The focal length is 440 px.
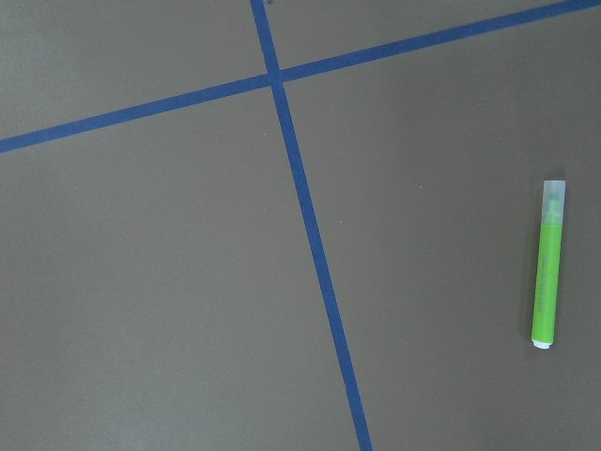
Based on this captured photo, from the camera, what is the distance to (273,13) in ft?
1.162

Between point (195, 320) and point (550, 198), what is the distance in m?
0.308

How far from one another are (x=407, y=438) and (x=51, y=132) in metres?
0.392

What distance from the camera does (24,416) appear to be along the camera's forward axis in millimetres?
368

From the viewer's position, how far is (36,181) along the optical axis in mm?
360

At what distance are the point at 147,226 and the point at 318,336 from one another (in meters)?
0.169

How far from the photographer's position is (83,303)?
0.364m

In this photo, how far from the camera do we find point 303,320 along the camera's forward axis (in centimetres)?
36.5

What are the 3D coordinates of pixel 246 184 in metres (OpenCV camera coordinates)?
(-0.045, -0.035, 0.360)

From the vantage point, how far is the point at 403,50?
14.00 inches

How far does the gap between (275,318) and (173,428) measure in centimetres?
12.9

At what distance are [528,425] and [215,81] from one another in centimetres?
39.1

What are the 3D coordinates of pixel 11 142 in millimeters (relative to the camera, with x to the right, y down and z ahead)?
(-238, -70, 357)

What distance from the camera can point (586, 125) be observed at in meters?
0.358

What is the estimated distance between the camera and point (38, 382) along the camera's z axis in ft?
1.204

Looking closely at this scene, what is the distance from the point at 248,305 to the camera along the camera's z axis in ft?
1.196

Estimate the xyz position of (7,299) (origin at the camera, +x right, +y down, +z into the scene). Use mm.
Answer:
(-245, 60, 364)

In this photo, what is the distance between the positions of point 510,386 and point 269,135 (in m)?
0.293
